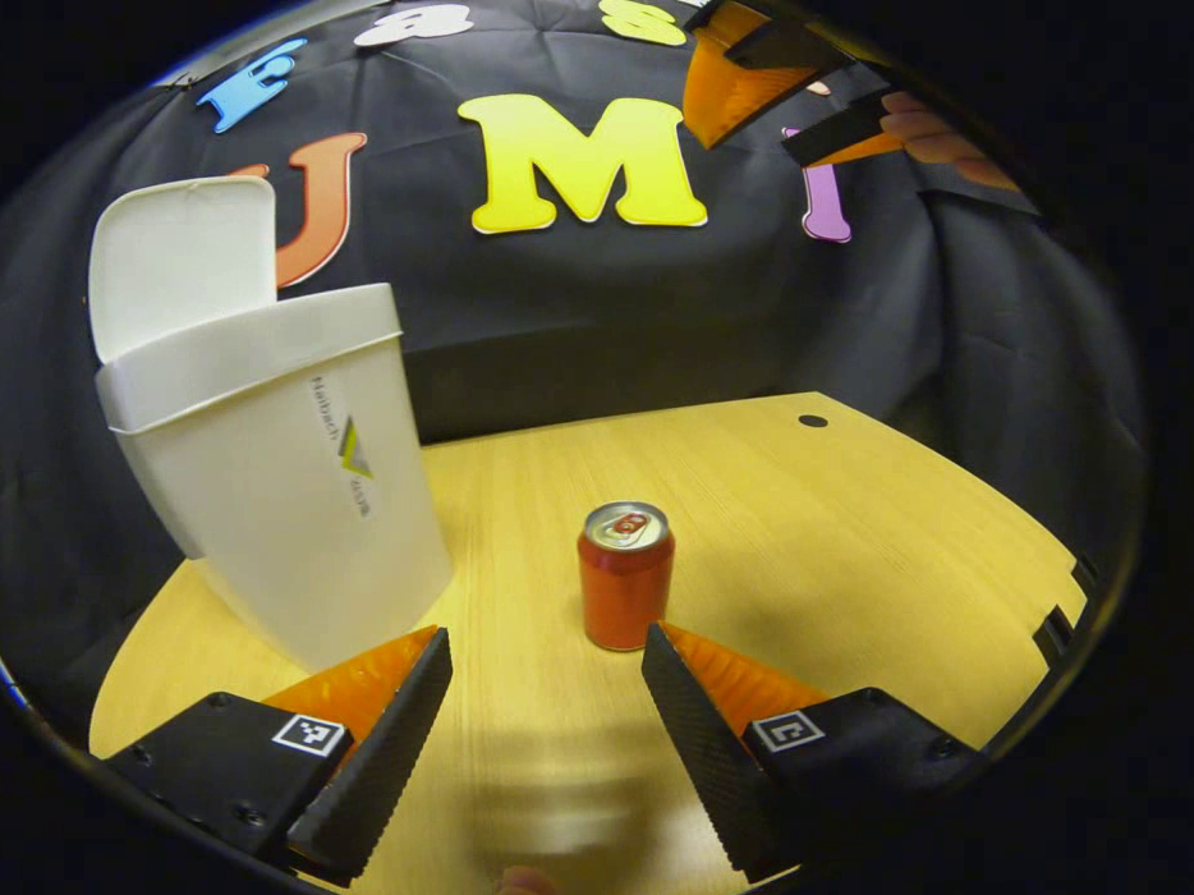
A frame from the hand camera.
The image puts the white bin near 251,385 at a depth of 16.1 cm.
The breadth of the red aluminium pop can near 625,541 is about 5.4 cm.
The segment joining the red aluminium pop can near 625,541 and the white bin near 251,385 has a length of 22.5 cm.
Along the camera's viewing axis, the red aluminium pop can near 625,541 is 22.7 cm out.
